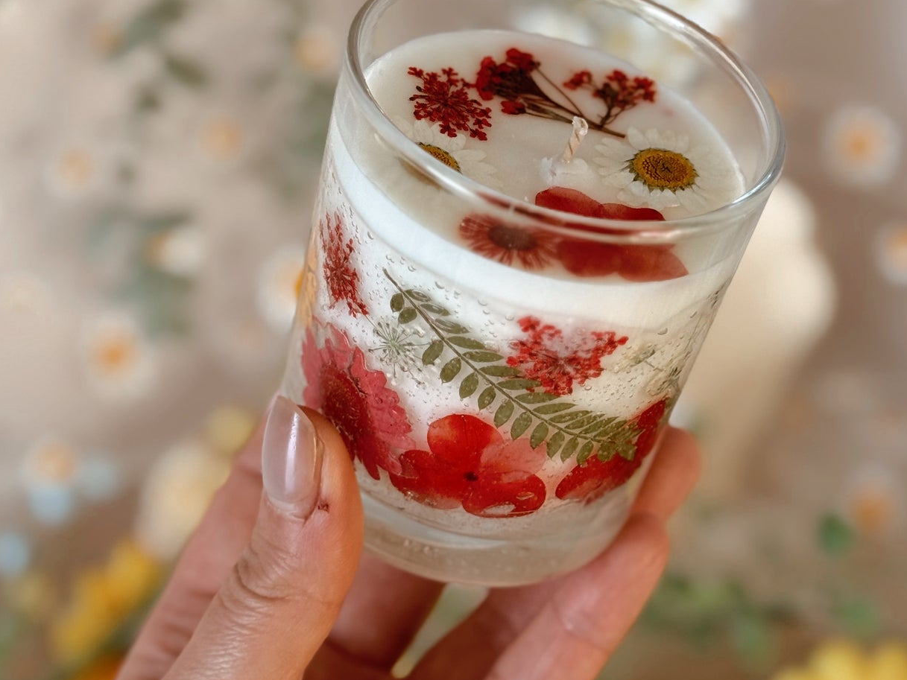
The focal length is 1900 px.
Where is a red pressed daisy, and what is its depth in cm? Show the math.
Pixel: (355, 401)
Edges: (311, 331), (397, 468)
Apparent span = sqrt((397 - 311)^2 + (468 - 331)^2) = 162 px
True span ≈ 2.7 cm
Distance from the camera = focal length * true span / apparent span = 1900 * 2.7 / 162 = 31.7 cm
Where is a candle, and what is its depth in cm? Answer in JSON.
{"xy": [509, 284], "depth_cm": 27.9}
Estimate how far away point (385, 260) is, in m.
0.290
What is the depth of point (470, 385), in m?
0.292
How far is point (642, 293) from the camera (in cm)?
28.3
